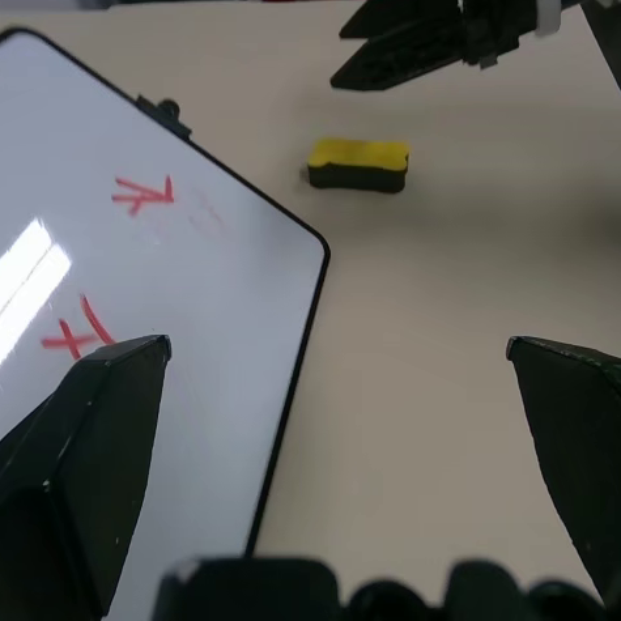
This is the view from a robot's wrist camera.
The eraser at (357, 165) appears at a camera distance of 33.9cm.
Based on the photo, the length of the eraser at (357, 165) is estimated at 6.5cm.
